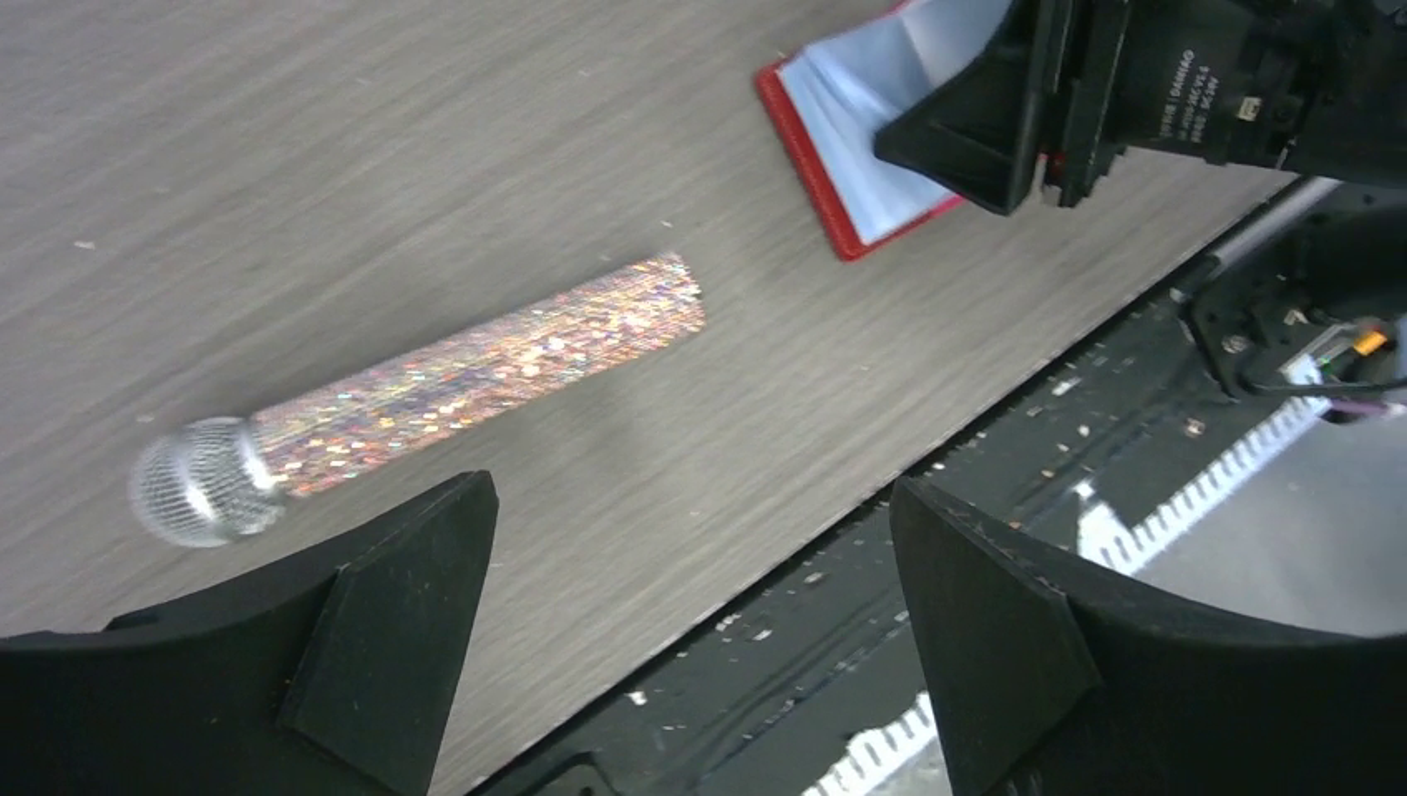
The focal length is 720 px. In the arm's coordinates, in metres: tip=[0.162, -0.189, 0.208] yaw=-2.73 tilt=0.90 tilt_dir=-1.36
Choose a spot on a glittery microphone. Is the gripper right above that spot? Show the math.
Glittery microphone: at (218, 476)
Going straight down, the gripper lands at: (589, 438)
Gap right in the picture: about -0.140 m
Gap up in the picture: about -0.011 m
Picture right, in the arm's axes = (cos(yaw), sin(yaw)) = (cos(-2.73), sin(-2.73)) = (-0.916, -0.400)
Picture up, in the arm's axes = (-sin(yaw), cos(yaw)) = (0.400, -0.916)
Move = gap right * picture right + gap up * picture up = -0.140 * (-0.916, -0.400) + (-0.011) * (0.400, -0.916) = (0.124, 0.066) m
Goal = tip + move = (0.162, -0.189) + (0.124, 0.066) = (0.286, -0.123) m
Length of the move = sqrt(0.124^2 + 0.066^2) = 0.140 m
Lined up (within 0.02 m)? 0.140 >= 0.02, so no
